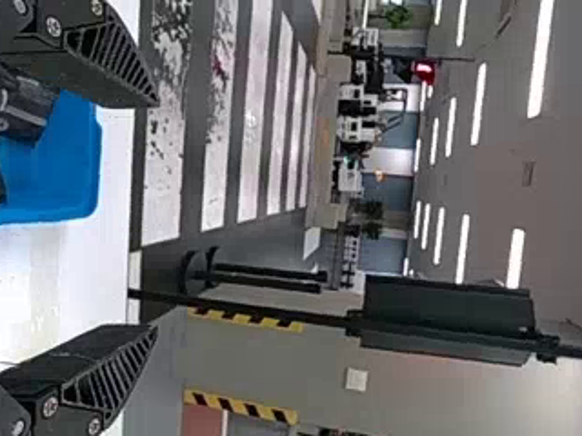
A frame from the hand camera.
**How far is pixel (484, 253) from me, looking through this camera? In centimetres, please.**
520.4 centimetres

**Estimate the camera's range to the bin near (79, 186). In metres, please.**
0.499 metres

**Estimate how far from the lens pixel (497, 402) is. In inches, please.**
90.0 inches

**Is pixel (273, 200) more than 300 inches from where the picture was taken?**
no

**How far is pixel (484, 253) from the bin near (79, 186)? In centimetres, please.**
553.4 centimetres

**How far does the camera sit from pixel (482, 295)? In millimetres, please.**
1670 millimetres

